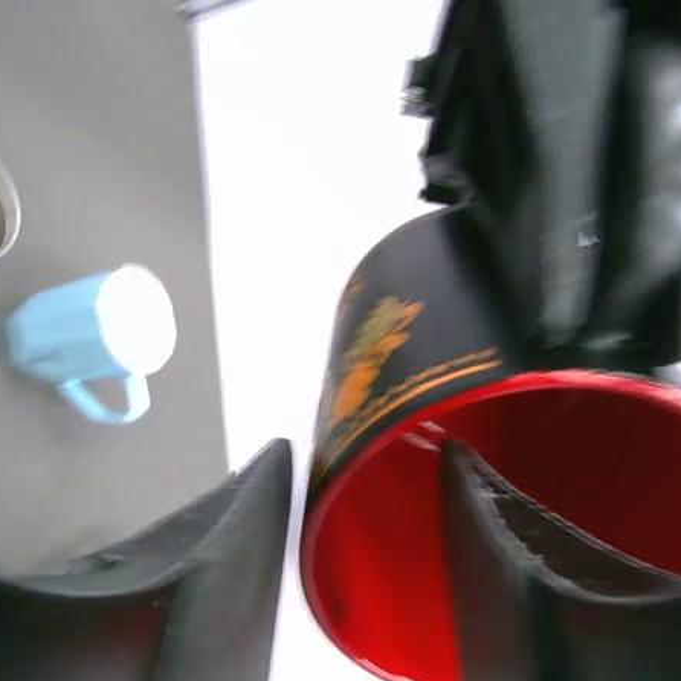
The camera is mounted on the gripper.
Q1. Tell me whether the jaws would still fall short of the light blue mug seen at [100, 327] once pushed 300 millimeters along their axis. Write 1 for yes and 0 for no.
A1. 0

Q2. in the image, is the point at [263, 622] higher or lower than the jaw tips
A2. lower

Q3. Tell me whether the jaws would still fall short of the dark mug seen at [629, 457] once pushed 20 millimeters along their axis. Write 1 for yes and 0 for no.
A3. 0

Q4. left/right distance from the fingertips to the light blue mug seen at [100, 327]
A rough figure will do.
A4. left 0.20 meters

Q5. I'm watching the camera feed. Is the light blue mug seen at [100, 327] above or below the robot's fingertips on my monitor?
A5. above

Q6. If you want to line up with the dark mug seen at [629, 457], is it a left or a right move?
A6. right

